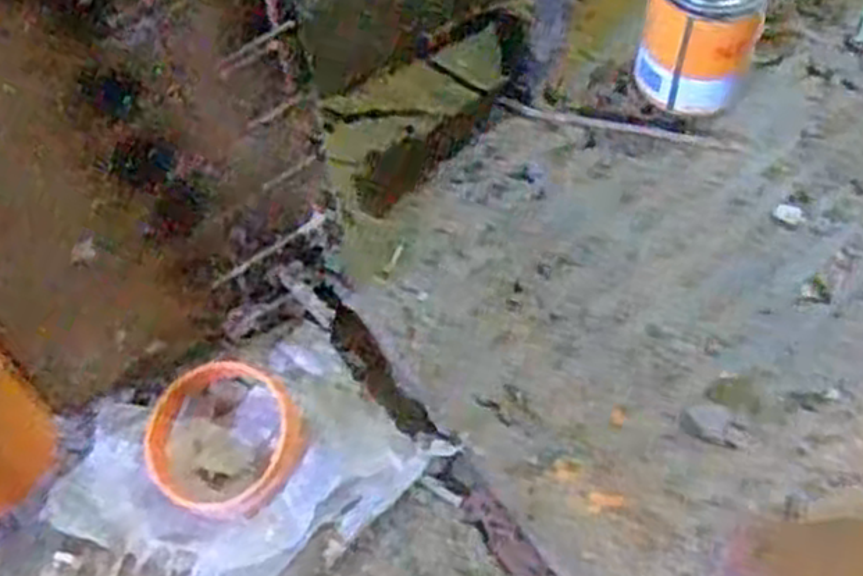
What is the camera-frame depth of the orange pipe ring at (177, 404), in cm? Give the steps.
Edges: (142, 441), (306, 441)
Actual span parallel to the image plane: about 10.0 cm
Span in the image = 306 - 142 = 164 px
Focal length: about 1030 px
Distance = focal length * actual span / span in the image = 1030 * 10.0 / 164 = 62.8 cm
